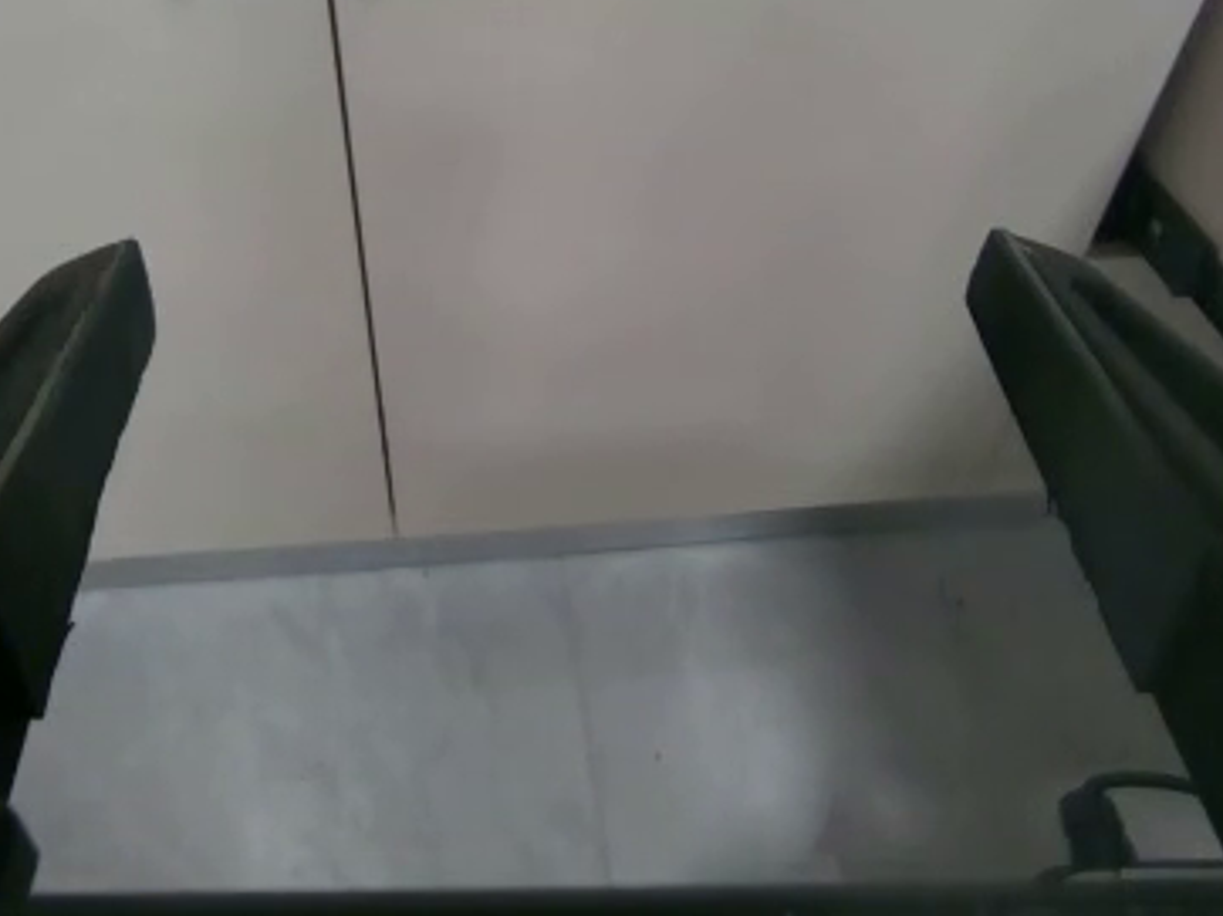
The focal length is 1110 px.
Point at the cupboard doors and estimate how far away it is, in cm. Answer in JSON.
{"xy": [761, 109], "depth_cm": 54.6}
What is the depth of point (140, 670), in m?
0.833
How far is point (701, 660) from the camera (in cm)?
83.5
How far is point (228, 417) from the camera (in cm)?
67.2
